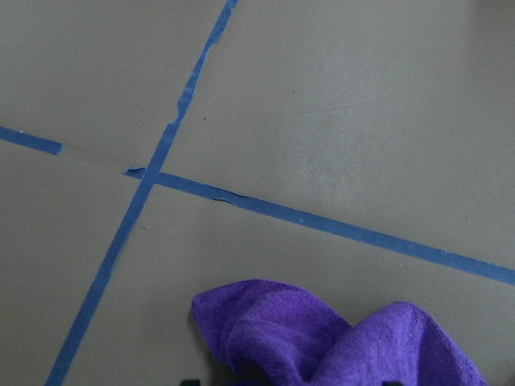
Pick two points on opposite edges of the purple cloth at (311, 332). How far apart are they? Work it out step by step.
True size ≈ 14.5 cm
Edge pixels: (201, 332), (445, 332)
Size in pixels = 445 - 201 = 244 px
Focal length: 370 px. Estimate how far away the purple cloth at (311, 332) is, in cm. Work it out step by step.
Depth = focal length · true size / size in pixels = 370 · 14.5 / 244 = 22.0 cm
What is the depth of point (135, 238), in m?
0.25
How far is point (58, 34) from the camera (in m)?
0.32
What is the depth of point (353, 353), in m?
0.18
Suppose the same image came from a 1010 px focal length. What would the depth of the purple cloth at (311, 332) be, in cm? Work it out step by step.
Depth = focal length · true size / size in pixels = 1010 · 14.5 / 244 = 60.0 cm
